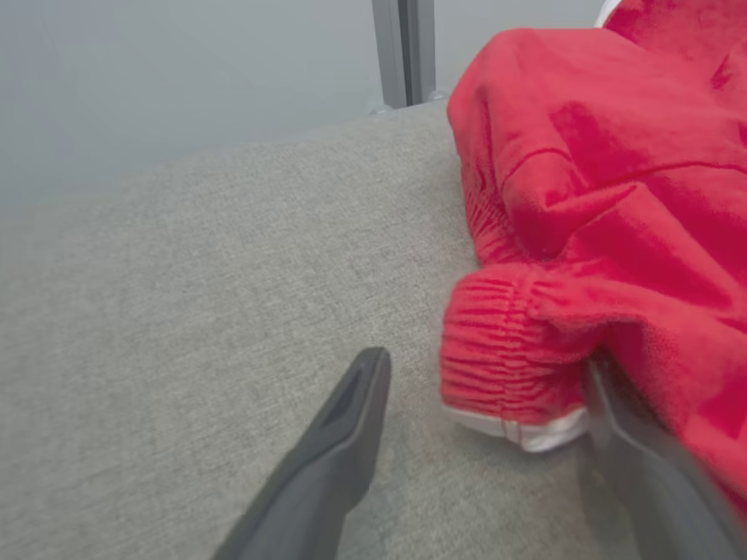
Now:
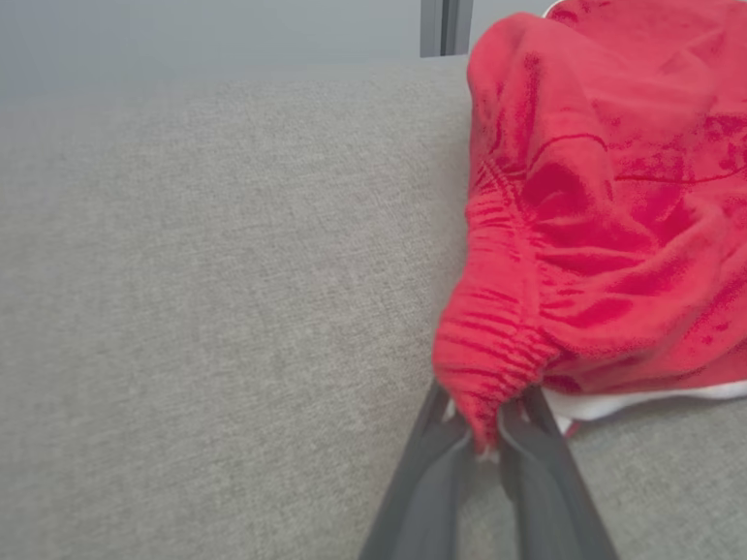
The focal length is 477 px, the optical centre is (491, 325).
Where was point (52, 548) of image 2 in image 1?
out of view
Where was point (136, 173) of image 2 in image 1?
out of view
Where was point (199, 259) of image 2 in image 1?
[10, 556]
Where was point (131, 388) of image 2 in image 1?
out of view
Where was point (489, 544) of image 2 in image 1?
out of view
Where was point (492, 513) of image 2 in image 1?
out of view
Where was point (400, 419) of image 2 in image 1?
out of view
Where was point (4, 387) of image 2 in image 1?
out of view
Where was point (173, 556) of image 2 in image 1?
out of view
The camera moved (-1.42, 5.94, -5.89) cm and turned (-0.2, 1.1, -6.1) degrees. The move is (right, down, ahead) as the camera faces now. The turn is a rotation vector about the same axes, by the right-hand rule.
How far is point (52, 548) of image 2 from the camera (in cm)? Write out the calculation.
Match in image 1: out of view, so can't triangulate
Depth by eye ~ 9.7 cm
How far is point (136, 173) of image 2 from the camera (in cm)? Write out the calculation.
Match in image 1: out of view, so can't triangulate
Depth by eye ~ 18.2 cm
